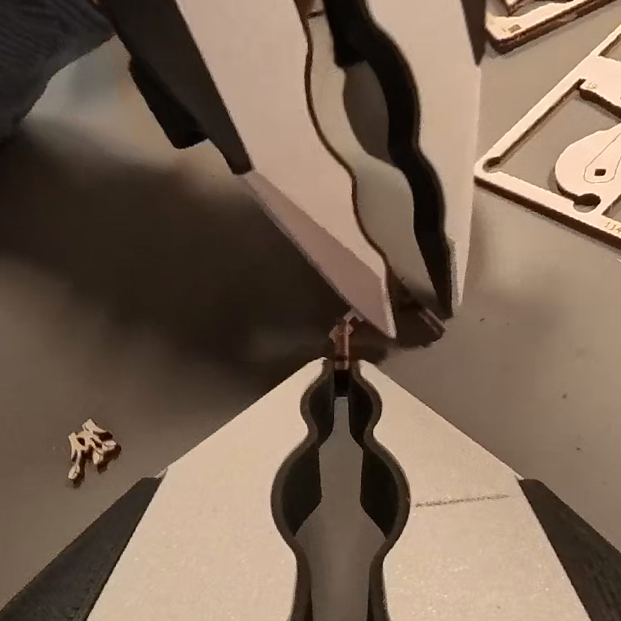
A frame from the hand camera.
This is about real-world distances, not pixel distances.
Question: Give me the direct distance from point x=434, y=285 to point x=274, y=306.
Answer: 6.1 cm

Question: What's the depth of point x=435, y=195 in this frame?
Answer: 17.1 cm

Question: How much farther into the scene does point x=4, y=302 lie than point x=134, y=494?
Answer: 19.0 cm

